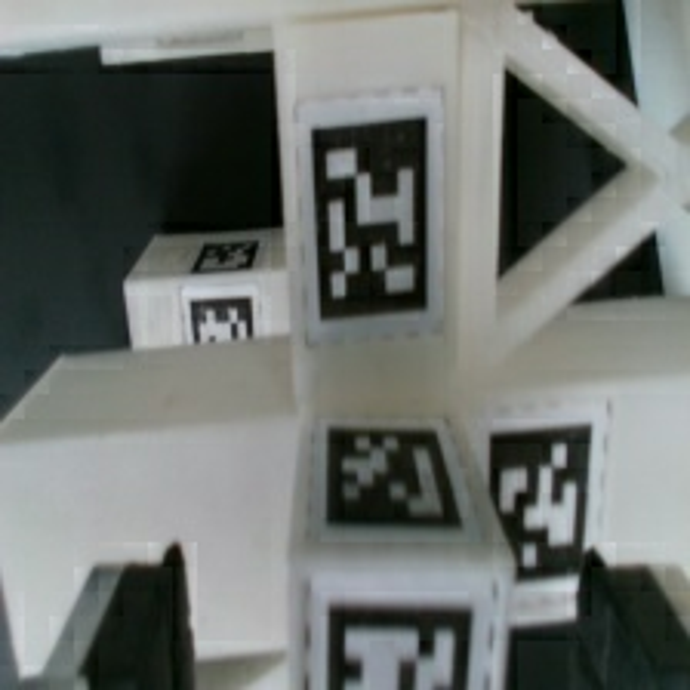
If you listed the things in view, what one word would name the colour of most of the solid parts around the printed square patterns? White
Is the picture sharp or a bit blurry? The picture is a bit blurry, with soft edges throughout.
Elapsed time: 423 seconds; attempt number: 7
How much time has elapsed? The elapsed time is 423 seconds.
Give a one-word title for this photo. Markers
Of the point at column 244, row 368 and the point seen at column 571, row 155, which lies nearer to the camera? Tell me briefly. Should be the point at column 244, row 368.
